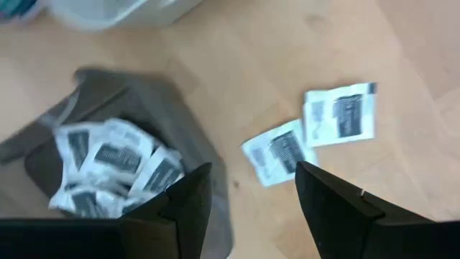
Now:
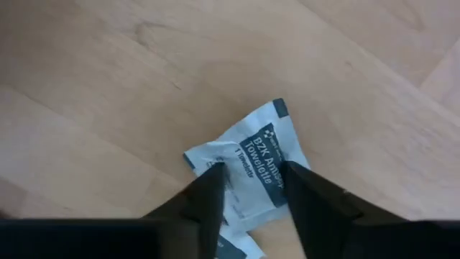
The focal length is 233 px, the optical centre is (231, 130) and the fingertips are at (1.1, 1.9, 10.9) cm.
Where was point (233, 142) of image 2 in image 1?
[334, 96]
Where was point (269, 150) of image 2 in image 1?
[351, 106]
